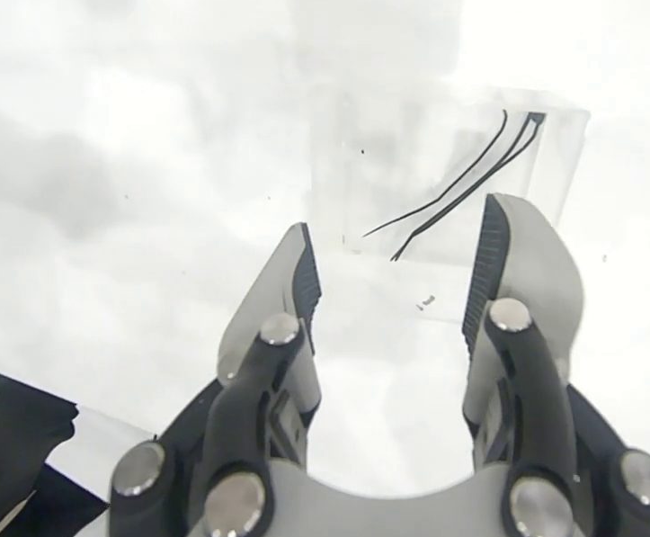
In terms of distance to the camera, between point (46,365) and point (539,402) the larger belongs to point (46,365).
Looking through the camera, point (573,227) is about 6.7 in away.
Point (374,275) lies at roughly 8.4 in from the camera.
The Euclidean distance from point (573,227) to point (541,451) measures 5.7 in.
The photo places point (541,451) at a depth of 2.4 in.
